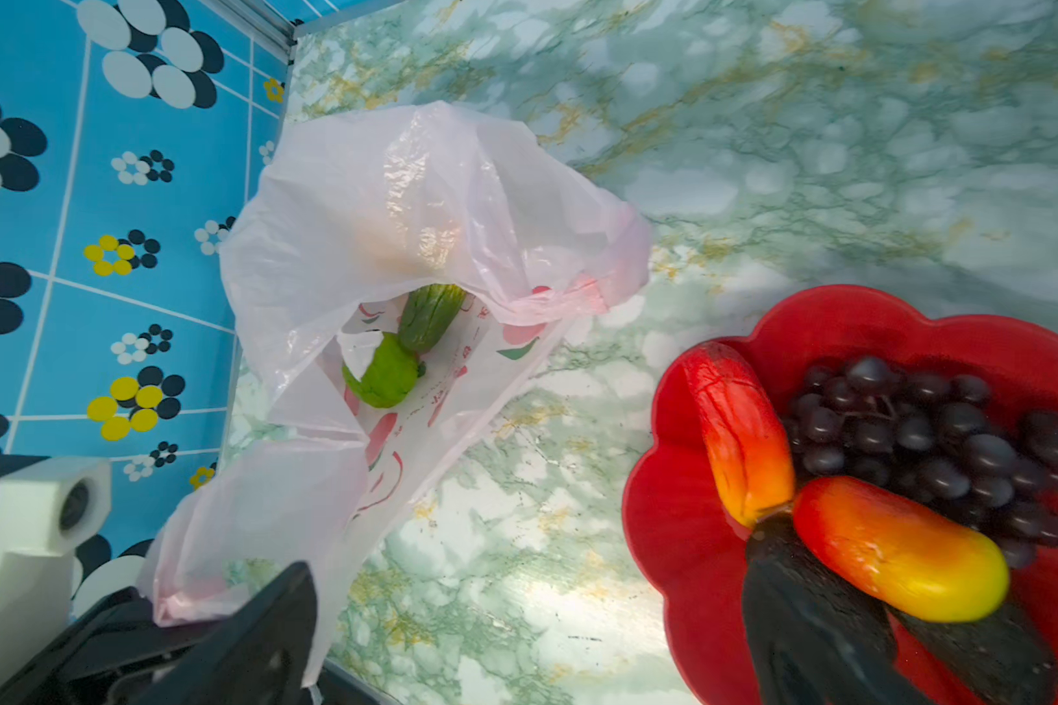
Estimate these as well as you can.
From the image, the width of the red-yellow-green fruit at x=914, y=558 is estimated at 45 millimetres.
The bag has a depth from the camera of 291 millimetres.
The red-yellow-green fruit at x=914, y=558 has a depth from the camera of 193 millimetres.
